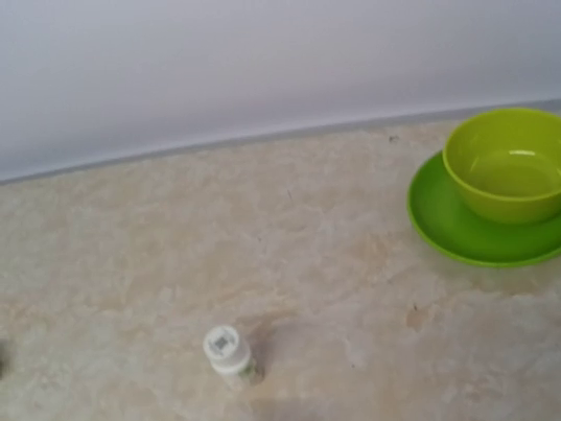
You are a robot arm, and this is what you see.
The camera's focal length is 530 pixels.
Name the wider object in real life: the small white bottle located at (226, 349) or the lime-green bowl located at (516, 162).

lime-green bowl

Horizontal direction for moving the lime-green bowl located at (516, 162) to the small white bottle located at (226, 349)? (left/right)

left

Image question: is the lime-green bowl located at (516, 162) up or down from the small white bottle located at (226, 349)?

up

